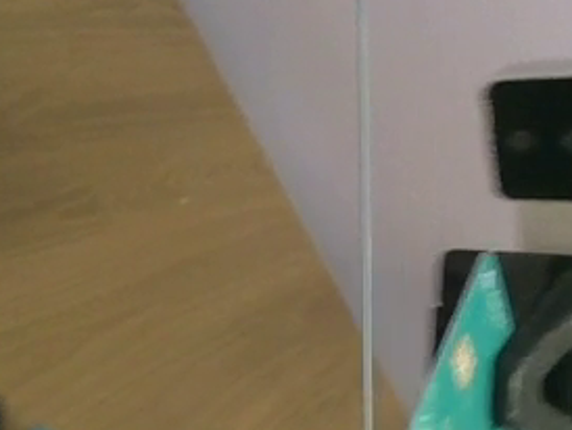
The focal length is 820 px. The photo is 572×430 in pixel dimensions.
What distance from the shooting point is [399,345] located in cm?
80.9

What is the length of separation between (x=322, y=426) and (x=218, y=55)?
399 mm

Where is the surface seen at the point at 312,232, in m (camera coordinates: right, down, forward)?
(0.028, 0.018, 0.820)

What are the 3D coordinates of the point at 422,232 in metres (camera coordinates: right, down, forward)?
(0.133, 0.017, 0.783)

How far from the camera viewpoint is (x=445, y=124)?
0.758 metres

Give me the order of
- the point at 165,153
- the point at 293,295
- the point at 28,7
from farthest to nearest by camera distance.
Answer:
the point at 293,295 → the point at 165,153 → the point at 28,7

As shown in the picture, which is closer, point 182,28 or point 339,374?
point 339,374

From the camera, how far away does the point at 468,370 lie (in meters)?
0.176

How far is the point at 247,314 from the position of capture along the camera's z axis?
0.626 meters

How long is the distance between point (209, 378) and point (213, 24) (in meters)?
0.416

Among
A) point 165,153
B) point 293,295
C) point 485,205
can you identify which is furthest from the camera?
point 485,205

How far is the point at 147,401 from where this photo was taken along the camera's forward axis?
0.498 meters

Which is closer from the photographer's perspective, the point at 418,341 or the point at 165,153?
the point at 165,153

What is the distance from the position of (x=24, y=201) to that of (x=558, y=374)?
356 mm

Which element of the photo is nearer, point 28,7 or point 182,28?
point 28,7

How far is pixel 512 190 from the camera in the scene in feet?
0.884

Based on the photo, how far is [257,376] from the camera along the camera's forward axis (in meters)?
0.601

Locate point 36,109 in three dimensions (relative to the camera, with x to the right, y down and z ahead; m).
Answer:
(-0.159, -0.067, 0.549)

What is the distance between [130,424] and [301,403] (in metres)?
0.183

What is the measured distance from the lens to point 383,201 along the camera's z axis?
0.796 meters

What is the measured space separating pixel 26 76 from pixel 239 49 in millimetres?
313

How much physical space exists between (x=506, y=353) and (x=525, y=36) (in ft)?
1.908

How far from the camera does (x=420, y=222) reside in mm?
783
